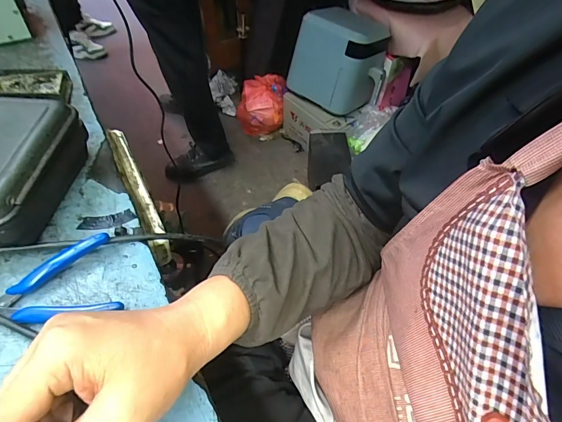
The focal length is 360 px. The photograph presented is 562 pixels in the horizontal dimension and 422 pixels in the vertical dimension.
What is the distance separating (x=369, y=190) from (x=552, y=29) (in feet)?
0.584

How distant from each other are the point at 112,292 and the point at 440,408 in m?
0.278

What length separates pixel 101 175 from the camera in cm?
42.6

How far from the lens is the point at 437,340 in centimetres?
23.5

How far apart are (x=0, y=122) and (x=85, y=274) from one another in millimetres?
183

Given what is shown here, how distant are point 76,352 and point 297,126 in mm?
1559

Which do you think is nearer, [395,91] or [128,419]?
[128,419]

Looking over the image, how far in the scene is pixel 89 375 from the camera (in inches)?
8.21

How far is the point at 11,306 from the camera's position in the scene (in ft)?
1.031

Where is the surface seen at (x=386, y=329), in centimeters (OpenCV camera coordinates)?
(9.5, 10.6, 32.8)

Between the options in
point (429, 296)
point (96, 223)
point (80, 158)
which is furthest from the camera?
point (80, 158)

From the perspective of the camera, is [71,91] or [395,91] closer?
[71,91]

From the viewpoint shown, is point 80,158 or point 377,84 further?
point 377,84

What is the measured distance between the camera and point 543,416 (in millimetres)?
142

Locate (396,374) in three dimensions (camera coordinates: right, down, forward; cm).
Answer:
(9.4, 13.4, 29.8)

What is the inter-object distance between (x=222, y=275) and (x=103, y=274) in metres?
0.120

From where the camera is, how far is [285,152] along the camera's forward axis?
1710mm

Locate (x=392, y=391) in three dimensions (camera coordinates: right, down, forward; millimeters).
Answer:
(92, 149, 301)

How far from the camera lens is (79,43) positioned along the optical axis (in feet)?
7.610

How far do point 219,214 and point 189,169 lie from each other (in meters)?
0.248

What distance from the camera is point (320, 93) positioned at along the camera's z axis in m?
1.422

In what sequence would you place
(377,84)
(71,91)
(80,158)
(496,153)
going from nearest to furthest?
(496,153) < (80,158) < (71,91) < (377,84)

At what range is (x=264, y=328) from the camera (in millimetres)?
303
